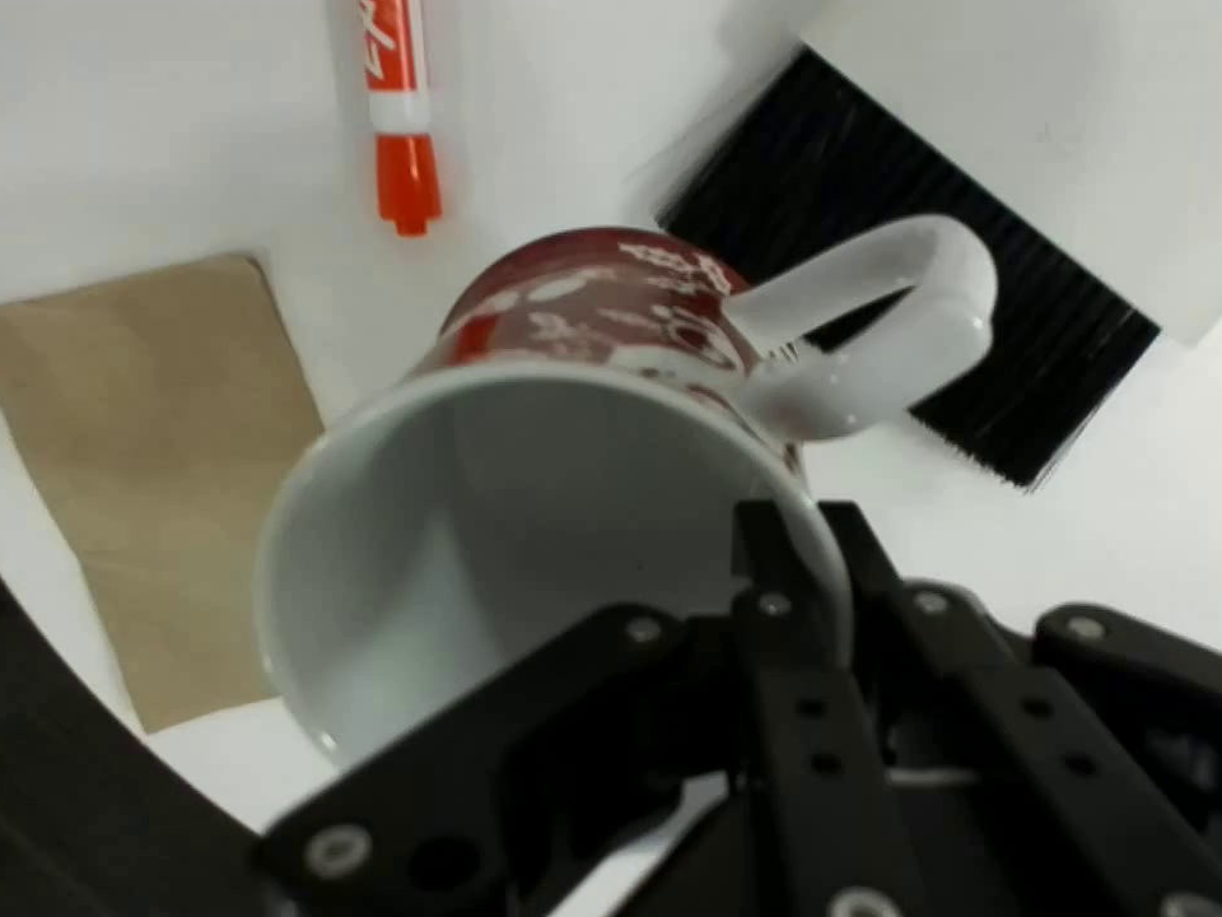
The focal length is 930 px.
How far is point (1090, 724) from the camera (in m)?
0.095
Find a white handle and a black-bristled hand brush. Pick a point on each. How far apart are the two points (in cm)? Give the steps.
White handle: at (817, 396), depth ~ 13.7 cm
Black-bristled hand brush: at (817, 170), depth ~ 25.5 cm
Offset in the image plane ~ 7.4 cm
Depth offset = 25.5 - 13.7 = 11.8 cm
Distance = sqrt(offset in the image plane**2 + depth offset**2) = sqrt(7.4**2 + 11.8**2) = 13.9 cm
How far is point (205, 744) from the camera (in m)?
0.376
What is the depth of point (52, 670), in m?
1.266
